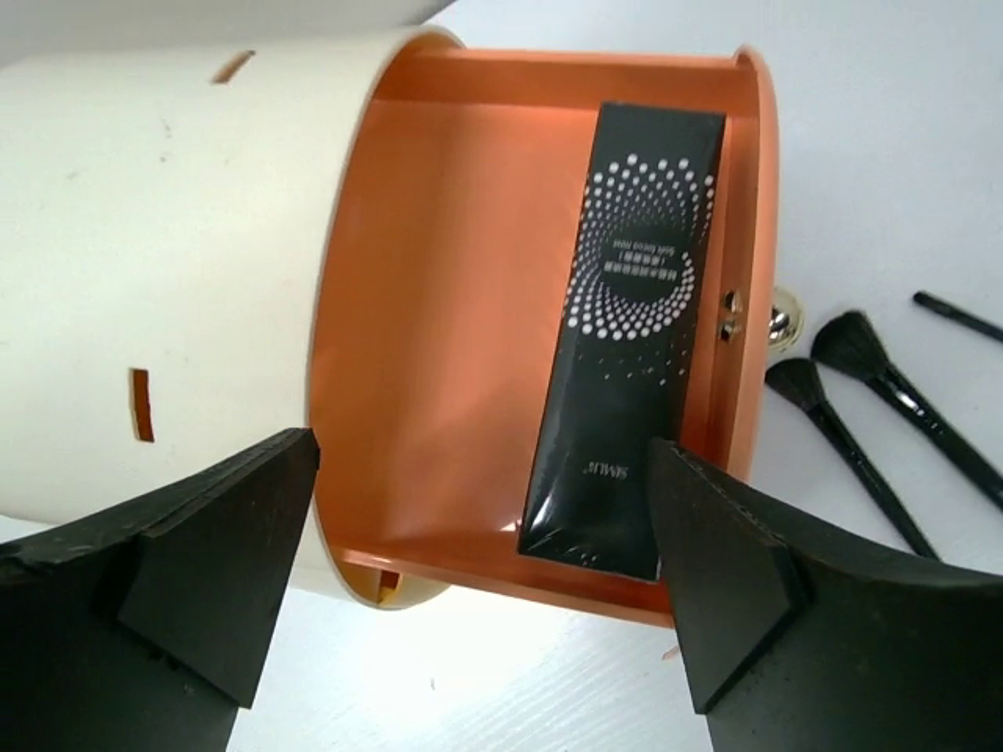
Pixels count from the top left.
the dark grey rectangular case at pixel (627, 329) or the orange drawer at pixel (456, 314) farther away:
orange drawer
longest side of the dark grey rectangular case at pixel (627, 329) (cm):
13.5
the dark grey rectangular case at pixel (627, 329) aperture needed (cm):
3.6
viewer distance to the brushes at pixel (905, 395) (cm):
35.5
